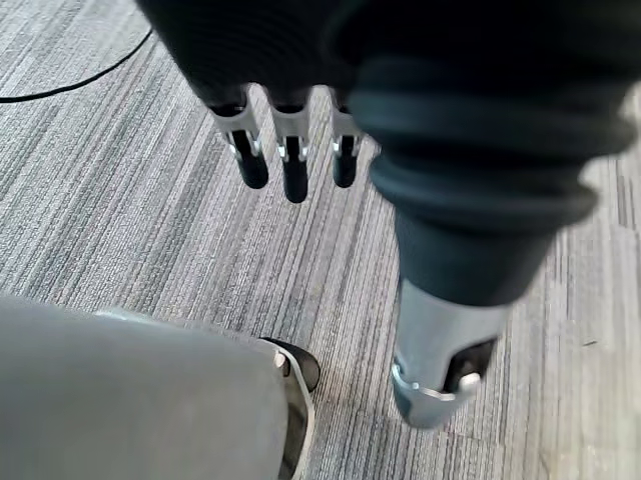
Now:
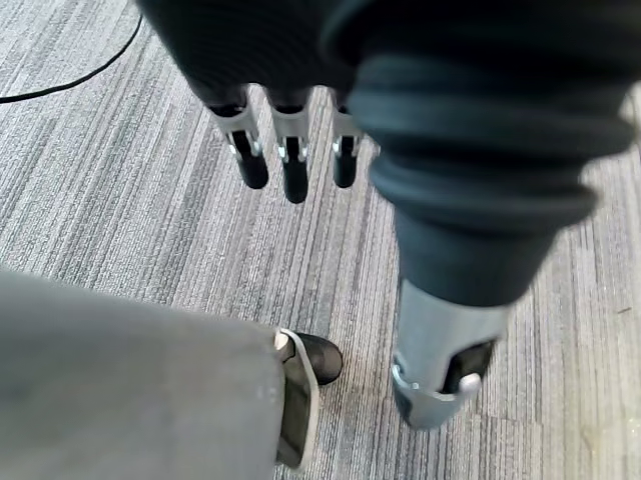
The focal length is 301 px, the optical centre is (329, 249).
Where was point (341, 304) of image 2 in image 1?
[324, 315]
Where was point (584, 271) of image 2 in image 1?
[556, 303]
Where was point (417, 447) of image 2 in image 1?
[385, 459]
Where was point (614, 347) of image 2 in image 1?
[578, 377]
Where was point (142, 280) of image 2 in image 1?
[131, 275]
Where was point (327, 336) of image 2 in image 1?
[307, 345]
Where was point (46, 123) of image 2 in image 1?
[48, 109]
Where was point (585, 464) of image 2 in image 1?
out of view
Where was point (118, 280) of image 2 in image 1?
[106, 273]
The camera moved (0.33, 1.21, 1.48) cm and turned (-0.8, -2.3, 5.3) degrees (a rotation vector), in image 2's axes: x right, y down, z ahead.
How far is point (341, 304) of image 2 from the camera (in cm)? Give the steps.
In image 1: (324, 315)
Lens distortion: small
With the camera's turn undone = (324, 315) rotated by (0.8, 2.3, -5.3) degrees = (342, 310)
Shift in y = 310 - 304 = 6 px, too small to triangulate
Depth ≈ 44.1 cm
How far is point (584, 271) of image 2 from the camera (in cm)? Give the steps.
In image 1: (556, 303)
Lens distortion: small
With the camera's turn undone = (556, 303) rotated by (0.8, 2.3, -5.3) degrees = (579, 278)
Shift in y = 278 - 271 = 7 px, too small to triangulate
Depth ≈ 51.4 cm
